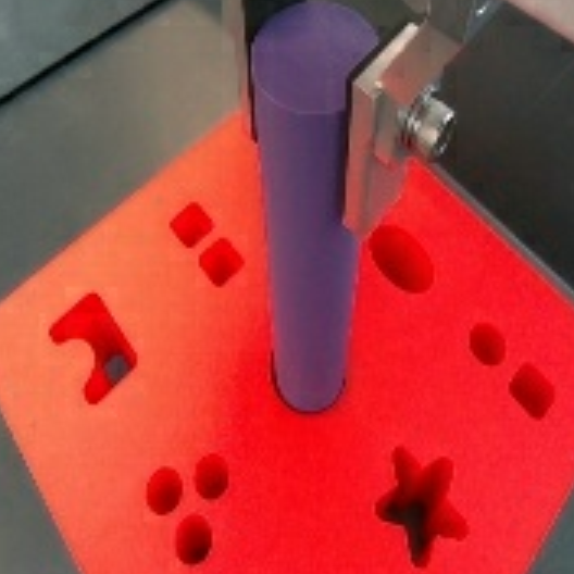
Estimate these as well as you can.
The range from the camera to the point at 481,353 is 25.7 centimeters.
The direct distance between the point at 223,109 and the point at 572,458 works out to 28.0 centimeters.
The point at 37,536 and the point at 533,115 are 31.9 centimeters apart.
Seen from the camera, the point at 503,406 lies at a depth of 23.1 centimeters.
